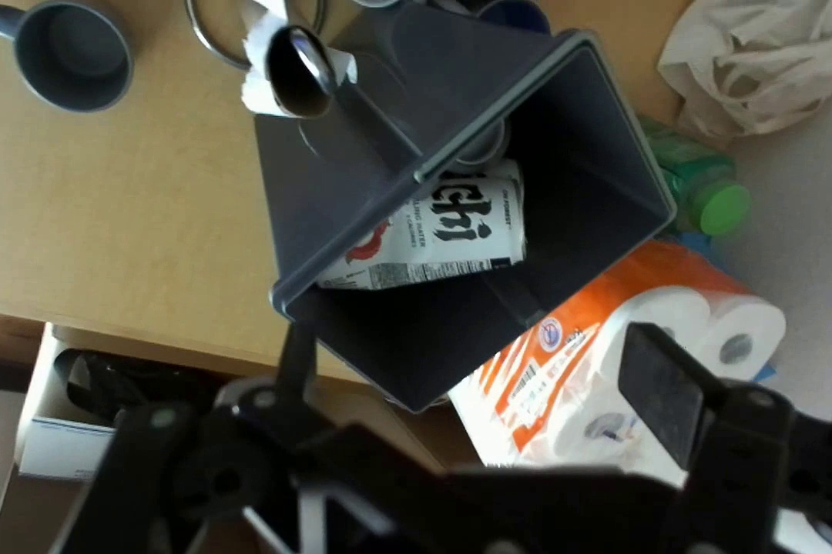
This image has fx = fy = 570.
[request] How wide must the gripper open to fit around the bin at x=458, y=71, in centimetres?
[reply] 21.4
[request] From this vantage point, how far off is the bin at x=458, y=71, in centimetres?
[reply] 33.8
